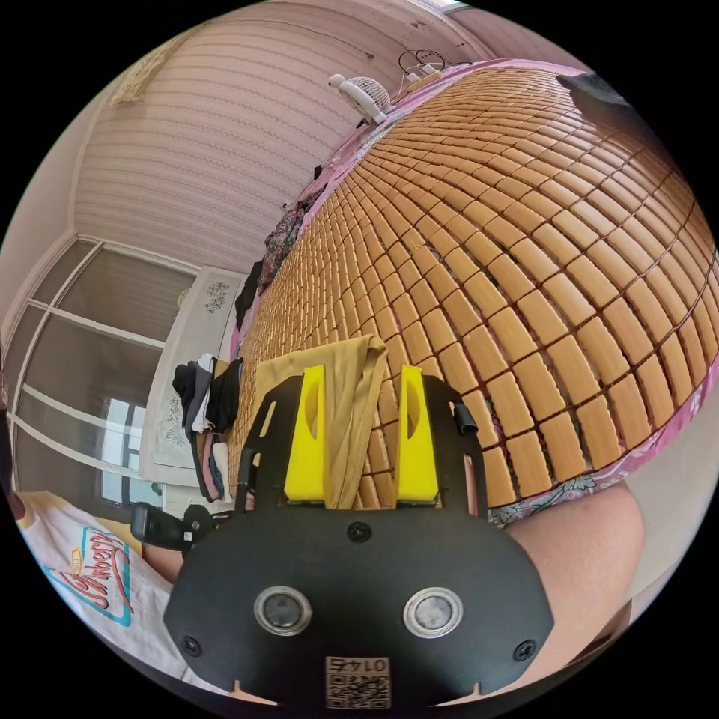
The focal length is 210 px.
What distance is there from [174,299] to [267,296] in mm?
1477

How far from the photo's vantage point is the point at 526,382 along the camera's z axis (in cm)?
9.9

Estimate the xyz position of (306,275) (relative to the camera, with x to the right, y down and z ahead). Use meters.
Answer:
(-0.115, -0.208, 0.452)

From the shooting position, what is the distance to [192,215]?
3.641ft

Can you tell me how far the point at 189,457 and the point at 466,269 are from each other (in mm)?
1350

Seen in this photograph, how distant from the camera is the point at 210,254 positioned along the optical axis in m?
1.444

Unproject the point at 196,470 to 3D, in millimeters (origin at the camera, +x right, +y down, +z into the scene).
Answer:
(-717, 469, 715)

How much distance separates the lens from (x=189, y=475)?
0.823 m

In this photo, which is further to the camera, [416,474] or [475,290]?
[475,290]

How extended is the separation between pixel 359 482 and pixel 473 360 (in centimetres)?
13.9

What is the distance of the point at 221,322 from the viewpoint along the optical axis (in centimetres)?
136.3

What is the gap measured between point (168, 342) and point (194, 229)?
0.990m

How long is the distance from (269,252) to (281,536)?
902mm

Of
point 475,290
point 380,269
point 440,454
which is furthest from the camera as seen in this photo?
point 380,269

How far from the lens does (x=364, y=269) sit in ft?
0.831

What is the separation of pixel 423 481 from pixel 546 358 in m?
0.101

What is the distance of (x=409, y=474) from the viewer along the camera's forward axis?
63 mm

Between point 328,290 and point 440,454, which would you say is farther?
point 328,290

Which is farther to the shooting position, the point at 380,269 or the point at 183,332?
the point at 183,332

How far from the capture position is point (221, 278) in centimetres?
151.9

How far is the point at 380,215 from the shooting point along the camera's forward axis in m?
0.265

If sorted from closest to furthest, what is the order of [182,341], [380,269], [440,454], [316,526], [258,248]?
[316,526] → [440,454] → [380,269] → [182,341] → [258,248]

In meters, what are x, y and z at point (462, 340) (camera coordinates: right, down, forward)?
(0.075, -0.018, 0.138)
